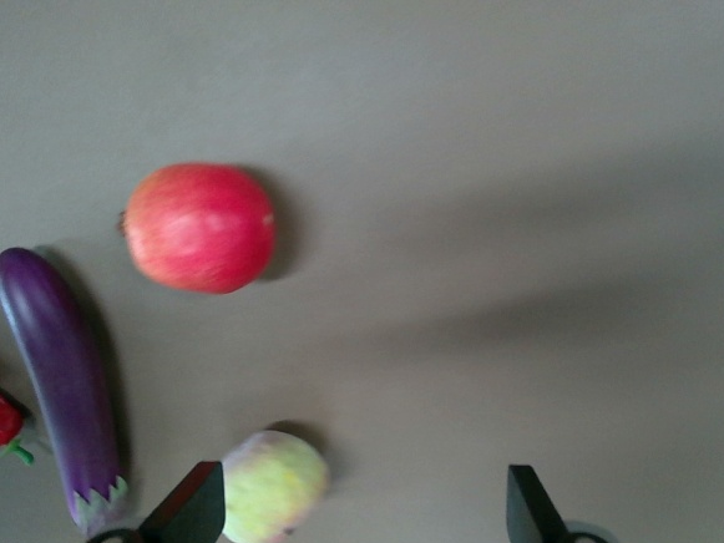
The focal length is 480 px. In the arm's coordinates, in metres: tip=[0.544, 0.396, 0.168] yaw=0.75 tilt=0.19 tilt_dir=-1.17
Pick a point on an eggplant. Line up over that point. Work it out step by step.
Eggplant: pixel (51, 329)
Going straight down, the gripper lands at: (399, 316)
Gap right in the image ≈ -0.226 m
Gap up in the image ≈ 0.000 m
Image right, in the arm's axes = (cos(yaw), sin(yaw)) = (cos(0.75), sin(0.75)) = (0.732, 0.682)
Image up, in the arm's axes = (-sin(yaw), cos(yaw)) = (-0.682, 0.732)
Move = gap right * image right + gap up * image up = -0.226 * (0.732, 0.682) + 0.000 * (-0.682, 0.732) = (-0.165, -0.154) m
New position = tip + move = (0.544, 0.396) + (-0.165, -0.154) = (0.379, 0.242) m
Length of the move = sqrt((-0.165)^2 + (-0.154)^2) = 0.226 m
Lined up before moving (within 0.02 m)? 0.226 >= 0.02, so no
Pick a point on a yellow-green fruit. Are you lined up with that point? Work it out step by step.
Yellow-green fruit: pixel (276, 473)
Going straight down, the gripper lands at: (399, 316)
Gap right in the image ≈ -0.079 m
Gap up in the image ≈ -0.091 m
Image right, in the arm's axes = (cos(yaw), sin(yaw)) = (cos(0.75), sin(0.75)) = (0.732, 0.682)
Image up, in the arm's axes = (-sin(yaw), cos(yaw)) = (-0.682, 0.732)
Move = gap right * image right + gap up * image up = -0.079 * (0.732, 0.682) + (-0.091) * (-0.682, 0.732) = (0.004, -0.120) m
New position = tip + move = (0.544, 0.396) + (0.004, -0.120) = (0.548, 0.276) m
Length of the move = sqrt(0.004^2 + (-0.120)^2) = 0.120 m
Lined up (within 0.02 m)? 0.120 >= 0.02, so no
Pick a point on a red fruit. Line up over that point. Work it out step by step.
Red fruit: pixel (197, 221)
Going straight down, the gripper lands at: (399, 316)
Gap right in the image ≈ -0.100 m
Gap up in the image ≈ 0.074 m
Image right, in the arm's axes = (cos(yaw), sin(yaw)) = (cos(0.75), sin(0.75)) = (0.732, 0.682)
Image up, in the arm's axes = (-sin(yaw), cos(yaw)) = (-0.682, 0.732)
Move = gap right * image right + gap up * image up = -0.100 * (0.732, 0.682) + 0.074 * (-0.682, 0.732) = (-0.124, -0.014) m
New position = tip + move = (0.544, 0.396) + (-0.124, -0.014) = (0.420, 0.382) m
Length of the move = sqrt((-0.124)^2 + (-0.014)^2) = 0.125 m
Lined up before moving (within 0.02 m)? 0.125 >= 0.02, so no
